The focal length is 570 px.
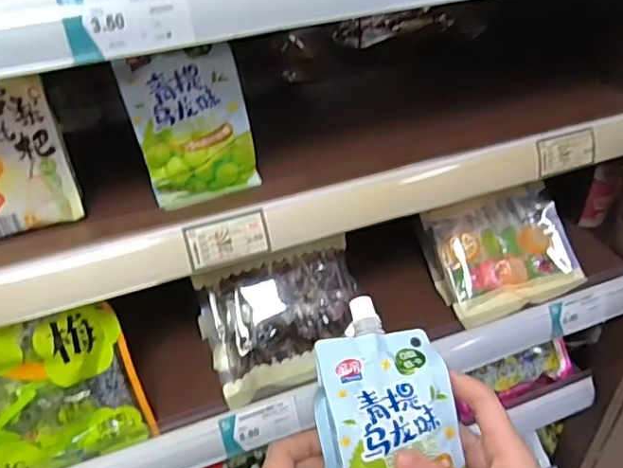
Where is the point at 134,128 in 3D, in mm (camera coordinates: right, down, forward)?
(-127, -76, 410)

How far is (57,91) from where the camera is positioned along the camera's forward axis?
1.849ft

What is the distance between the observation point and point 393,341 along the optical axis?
386 mm

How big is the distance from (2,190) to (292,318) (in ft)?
0.849

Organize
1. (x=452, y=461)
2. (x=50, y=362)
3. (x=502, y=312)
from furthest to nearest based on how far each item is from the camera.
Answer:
1. (x=502, y=312)
2. (x=50, y=362)
3. (x=452, y=461)

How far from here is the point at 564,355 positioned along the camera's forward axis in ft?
2.360

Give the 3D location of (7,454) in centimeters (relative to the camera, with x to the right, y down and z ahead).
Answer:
(-23.7, 17.1, 44.3)

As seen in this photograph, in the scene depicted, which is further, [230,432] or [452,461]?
[230,432]

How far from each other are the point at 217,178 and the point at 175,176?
3.3 centimetres

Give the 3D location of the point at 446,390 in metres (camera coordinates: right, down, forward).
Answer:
(0.086, 0.100, 0.362)

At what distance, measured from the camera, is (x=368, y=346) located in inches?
14.78

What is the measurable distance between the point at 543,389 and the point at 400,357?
0.459m

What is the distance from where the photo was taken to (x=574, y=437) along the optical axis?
2.762 ft

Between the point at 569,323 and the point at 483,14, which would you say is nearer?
the point at 569,323

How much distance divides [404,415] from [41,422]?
0.955 ft

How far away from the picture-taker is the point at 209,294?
50.8 cm

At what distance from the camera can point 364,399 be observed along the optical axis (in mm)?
353

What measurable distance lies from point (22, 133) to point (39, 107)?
0.021 meters

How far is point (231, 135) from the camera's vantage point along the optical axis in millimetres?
440

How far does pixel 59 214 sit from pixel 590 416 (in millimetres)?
749

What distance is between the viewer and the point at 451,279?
1.919 ft

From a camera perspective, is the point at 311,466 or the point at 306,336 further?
the point at 306,336

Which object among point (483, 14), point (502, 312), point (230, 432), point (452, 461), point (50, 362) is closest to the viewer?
point (452, 461)
